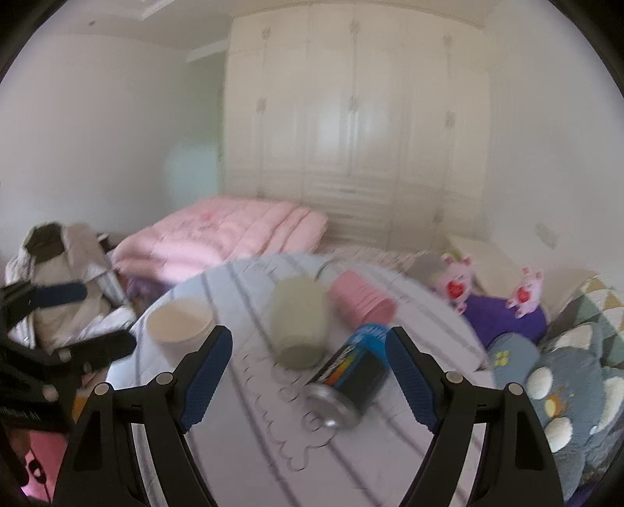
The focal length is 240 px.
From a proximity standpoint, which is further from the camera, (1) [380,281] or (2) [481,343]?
(2) [481,343]

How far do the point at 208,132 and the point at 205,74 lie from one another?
91.0 centimetres

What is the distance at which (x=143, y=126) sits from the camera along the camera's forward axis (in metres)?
1.830

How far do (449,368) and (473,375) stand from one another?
1.60 inches

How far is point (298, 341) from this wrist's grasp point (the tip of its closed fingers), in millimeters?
126

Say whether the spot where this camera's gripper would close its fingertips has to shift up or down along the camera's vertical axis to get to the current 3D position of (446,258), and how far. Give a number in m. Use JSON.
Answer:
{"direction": "up", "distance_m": 0.063}

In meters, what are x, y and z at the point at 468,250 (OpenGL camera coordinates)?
(1.014, 0.106, -1.267)

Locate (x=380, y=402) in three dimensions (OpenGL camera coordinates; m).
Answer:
(0.081, -0.148, -0.226)

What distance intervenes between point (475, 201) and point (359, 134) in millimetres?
1114

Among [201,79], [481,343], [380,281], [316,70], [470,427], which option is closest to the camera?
[470,427]

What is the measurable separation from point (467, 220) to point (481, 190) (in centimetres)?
29.7

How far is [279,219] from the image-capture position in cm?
133.0

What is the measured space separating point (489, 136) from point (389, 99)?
2.930ft

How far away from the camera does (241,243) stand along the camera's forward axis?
101.7 cm

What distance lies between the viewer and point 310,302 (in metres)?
0.287

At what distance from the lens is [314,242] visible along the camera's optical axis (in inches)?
51.74

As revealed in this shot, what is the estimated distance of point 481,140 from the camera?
135.7 centimetres

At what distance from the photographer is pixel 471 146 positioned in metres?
1.415

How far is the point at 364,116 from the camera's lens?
62.24 inches

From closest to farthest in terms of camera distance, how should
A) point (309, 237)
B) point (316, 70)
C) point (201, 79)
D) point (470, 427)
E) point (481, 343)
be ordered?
point (470, 427) → point (481, 343) → point (309, 237) → point (316, 70) → point (201, 79)

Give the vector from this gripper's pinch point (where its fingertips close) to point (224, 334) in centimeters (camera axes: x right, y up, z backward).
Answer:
(-3.9, 0.6, 2.6)

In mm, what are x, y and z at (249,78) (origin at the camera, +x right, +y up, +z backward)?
(-512, 1683, -1601)

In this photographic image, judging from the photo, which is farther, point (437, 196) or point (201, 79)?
point (201, 79)

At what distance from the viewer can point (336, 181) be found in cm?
187.6

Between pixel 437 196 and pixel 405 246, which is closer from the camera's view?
pixel 437 196

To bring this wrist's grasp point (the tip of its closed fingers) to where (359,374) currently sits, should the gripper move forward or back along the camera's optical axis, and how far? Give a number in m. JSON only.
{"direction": "forward", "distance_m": 0.071}

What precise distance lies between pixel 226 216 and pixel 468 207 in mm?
1850
